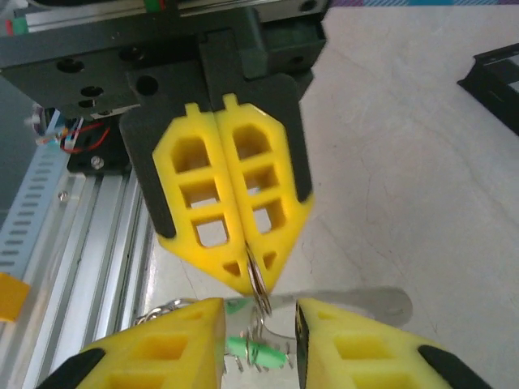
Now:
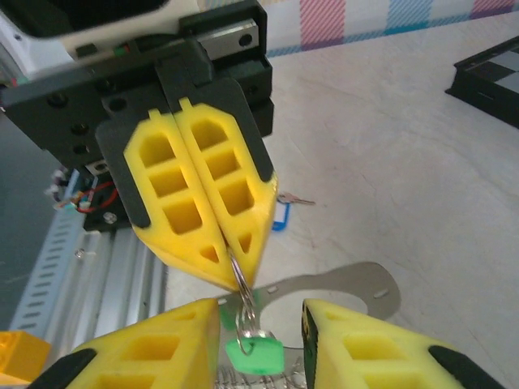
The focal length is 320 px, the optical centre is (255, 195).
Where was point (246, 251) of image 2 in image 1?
[268, 267]
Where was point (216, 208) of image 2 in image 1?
[244, 223]
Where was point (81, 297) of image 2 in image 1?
[62, 241]
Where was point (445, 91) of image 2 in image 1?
[457, 81]
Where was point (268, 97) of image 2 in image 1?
moved
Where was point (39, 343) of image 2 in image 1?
[18, 284]
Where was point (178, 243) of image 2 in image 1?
[203, 256]
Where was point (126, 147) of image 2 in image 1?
[155, 147]
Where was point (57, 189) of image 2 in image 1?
[38, 120]
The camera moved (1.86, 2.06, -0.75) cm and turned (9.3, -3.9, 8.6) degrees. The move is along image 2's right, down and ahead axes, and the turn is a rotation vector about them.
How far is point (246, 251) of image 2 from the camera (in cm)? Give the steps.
Match in image 1: (268, 267)
Lens distortion: small
With the camera's turn undone = (268, 267) rotated by (-9.3, 3.9, -8.6) degrees = (306, 320)
Shift in y = 320 - 251 = 69 px
Pixels from centre = 320 - 195 = 125 px
Depth = (focal length · move down - pixels from centre · move ahead) / shift = (320 · 2.06 - 125 · (-0.75)) / 69 = (659.2 - (-93.75)) / 69 = 752.95 / 69 = 10.9 cm
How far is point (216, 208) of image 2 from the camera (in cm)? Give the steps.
Match in image 1: (244, 223)
Lens distortion: small
With the camera's turn undone = (244, 223) rotated by (-9.3, 3.9, -8.6) degrees = (274, 276)
Shift in y = 276 - 208 = 68 px
Pixels from centre = 276 - 195 = 81 px
Depth = (focal length · move down - pixels from centre · move ahead) / shift = (320 · 2.06 - 81 · (-0.75)) / 68 = (659.2 - (-60.75)) / 68 = 719.95 / 68 = 10.6 cm
